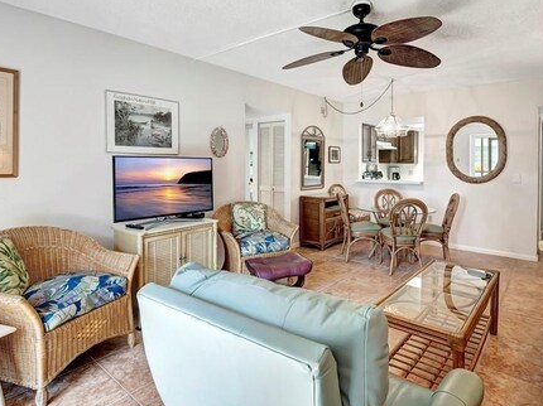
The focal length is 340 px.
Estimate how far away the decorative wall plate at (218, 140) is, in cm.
407.4
